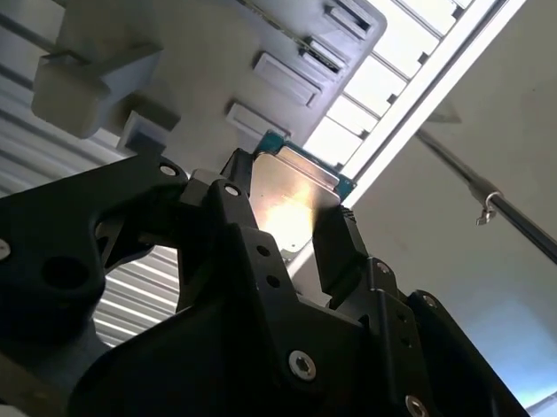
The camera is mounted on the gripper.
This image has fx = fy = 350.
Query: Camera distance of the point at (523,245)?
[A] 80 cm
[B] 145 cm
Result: B
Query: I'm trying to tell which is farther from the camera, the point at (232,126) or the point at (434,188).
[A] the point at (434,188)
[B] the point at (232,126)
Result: A
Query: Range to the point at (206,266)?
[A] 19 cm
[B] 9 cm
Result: B
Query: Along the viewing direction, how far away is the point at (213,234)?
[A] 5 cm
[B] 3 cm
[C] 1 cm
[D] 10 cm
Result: D
